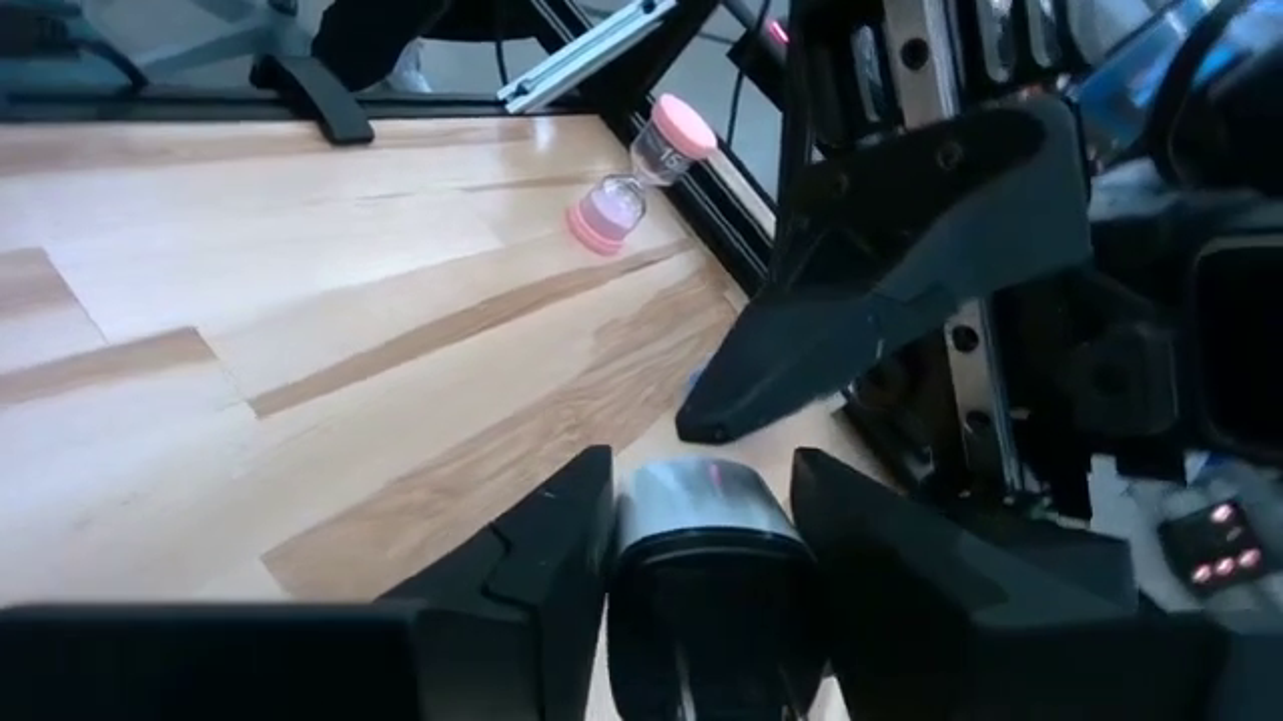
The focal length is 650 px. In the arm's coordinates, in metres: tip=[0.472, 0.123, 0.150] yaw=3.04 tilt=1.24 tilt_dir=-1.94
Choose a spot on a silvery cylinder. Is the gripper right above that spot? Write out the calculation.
Silvery cylinder: pixel (694, 509)
Where the gripper would land: (704, 472)
Offset right in the image ≈ -0.010 m
Offset up in the image ≈ -0.016 m
Image right, in the arm's axes = (cos(yaw), sin(yaw)) = (cos(3.04), sin(3.04)) = (-0.995, 0.101)
Image up, in the arm's axes = (-sin(yaw), cos(yaw)) = (-0.101, -0.995)
Move = offset right · image right + offset up · image up = -0.010 · (-0.995, 0.101) + (-0.016) · (-0.101, -0.995) = (0.012, 0.015) m
New position = tip + move = (0.472, 0.123) + (0.012, 0.015) = (0.484, 0.138) m
Length of the move = √(0.012² + 0.015²) = 0.019 m
Lined up (within 0.02 m)? 0.019 < 0.02, so yes
